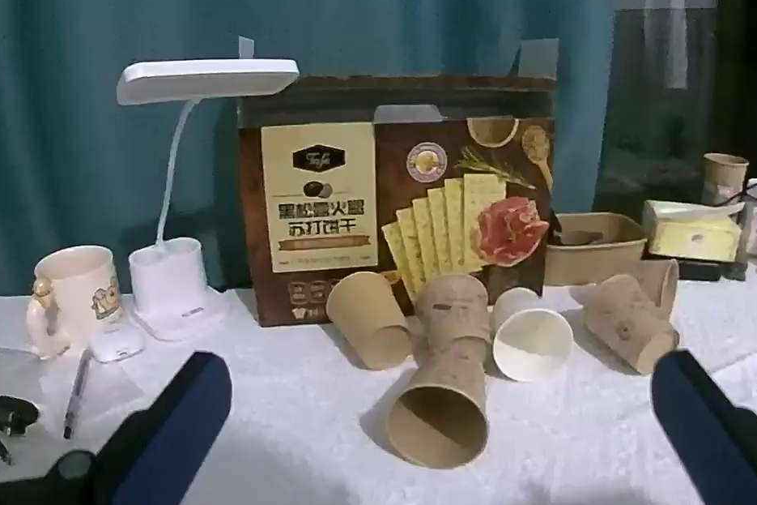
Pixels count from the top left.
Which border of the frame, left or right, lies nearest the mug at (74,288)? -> left
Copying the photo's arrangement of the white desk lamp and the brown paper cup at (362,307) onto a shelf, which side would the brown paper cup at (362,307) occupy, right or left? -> right
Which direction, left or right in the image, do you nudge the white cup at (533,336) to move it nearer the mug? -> left
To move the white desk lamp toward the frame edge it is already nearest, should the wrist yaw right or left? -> right
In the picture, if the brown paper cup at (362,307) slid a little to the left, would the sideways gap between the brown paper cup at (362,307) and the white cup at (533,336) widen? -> yes
